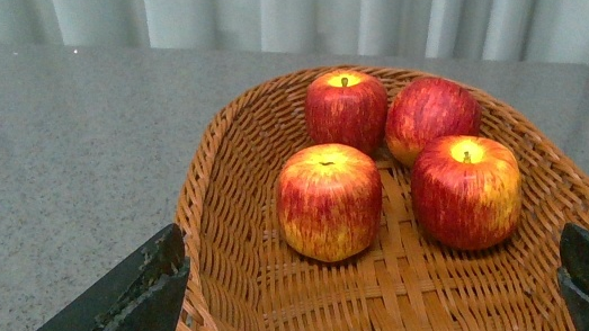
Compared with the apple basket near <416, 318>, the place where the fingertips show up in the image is higher.
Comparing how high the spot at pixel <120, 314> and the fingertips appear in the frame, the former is lower.
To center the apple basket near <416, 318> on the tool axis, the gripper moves 4.2cm to the right and 14.1cm down.
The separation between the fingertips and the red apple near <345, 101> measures 24.0cm.
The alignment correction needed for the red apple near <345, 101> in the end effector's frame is 0.7cm to the right and 7.7cm down.
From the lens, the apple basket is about 24.7cm away.
